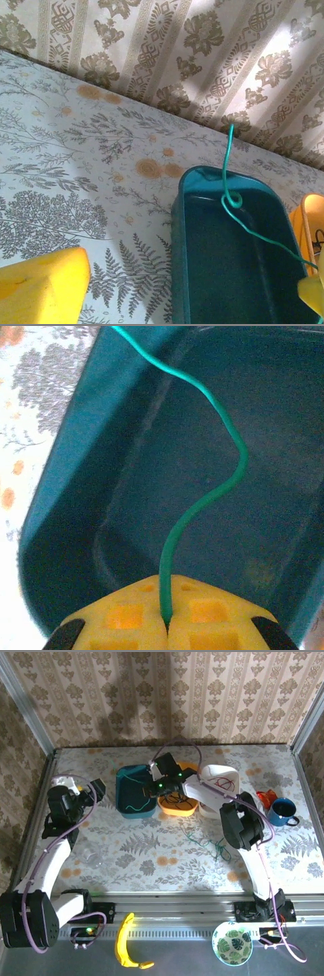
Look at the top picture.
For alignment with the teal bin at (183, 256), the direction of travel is left.
